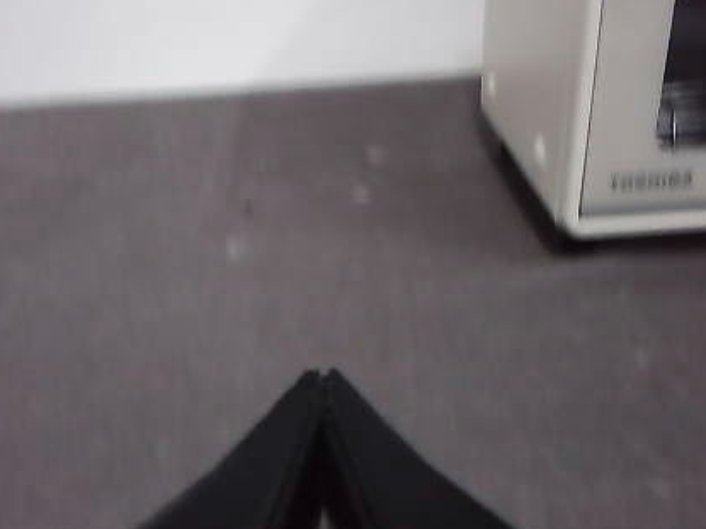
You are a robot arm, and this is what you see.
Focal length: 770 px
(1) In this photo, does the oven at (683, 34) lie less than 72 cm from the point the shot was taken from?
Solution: Yep
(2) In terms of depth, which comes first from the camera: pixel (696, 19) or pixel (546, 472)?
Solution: Pixel (546, 472)
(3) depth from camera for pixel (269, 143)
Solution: 60.3 cm
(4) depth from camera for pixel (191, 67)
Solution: 72.6 cm
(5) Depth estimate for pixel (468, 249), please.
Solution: 44.6 cm
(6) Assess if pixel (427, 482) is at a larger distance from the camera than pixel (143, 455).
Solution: Nope
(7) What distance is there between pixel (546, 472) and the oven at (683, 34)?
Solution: 20.5 cm
